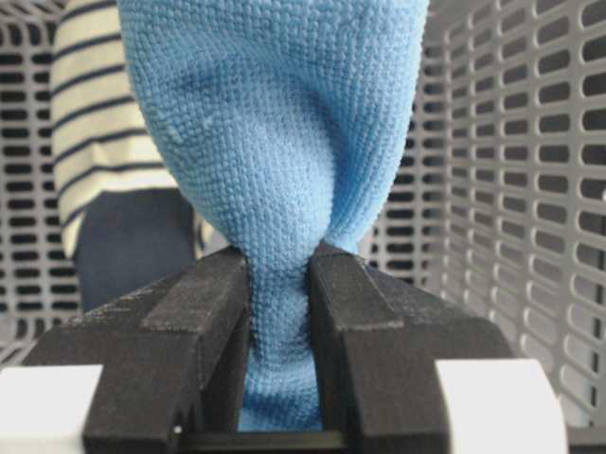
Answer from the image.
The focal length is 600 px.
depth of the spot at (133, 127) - 14 in.
